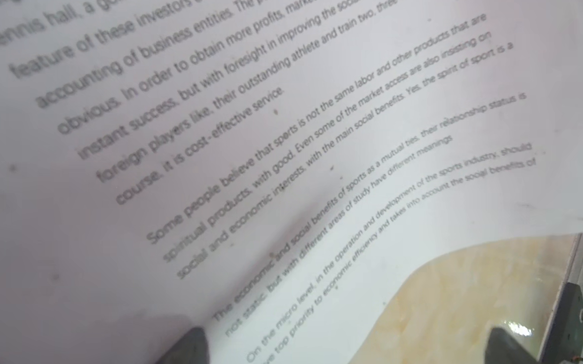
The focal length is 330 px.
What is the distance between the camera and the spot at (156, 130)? 9.3 cm.
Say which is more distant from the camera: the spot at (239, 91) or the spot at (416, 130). The spot at (416, 130).
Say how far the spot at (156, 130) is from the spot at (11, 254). 3.7 cm.
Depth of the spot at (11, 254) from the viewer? 8.3 cm.
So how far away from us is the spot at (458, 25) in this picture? 11.9 cm.
